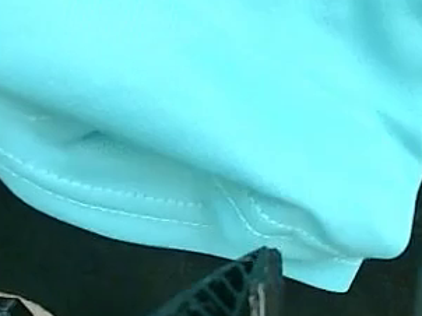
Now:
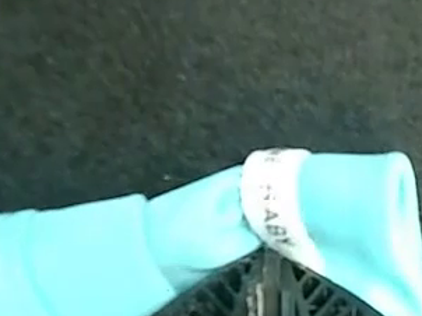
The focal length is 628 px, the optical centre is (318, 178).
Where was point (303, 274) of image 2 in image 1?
moved
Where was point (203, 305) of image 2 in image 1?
on the gripper
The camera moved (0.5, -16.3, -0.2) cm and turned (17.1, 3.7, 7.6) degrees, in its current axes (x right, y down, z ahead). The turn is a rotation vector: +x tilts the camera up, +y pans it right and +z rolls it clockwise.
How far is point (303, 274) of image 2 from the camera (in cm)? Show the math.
Same point in image 1: it moved, so can't triangulate
Depth by eye: about 12.7 cm
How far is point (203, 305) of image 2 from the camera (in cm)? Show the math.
Same point in image 1: it moves with the camera, so can't triangulate
Depth by eye: about 11.4 cm
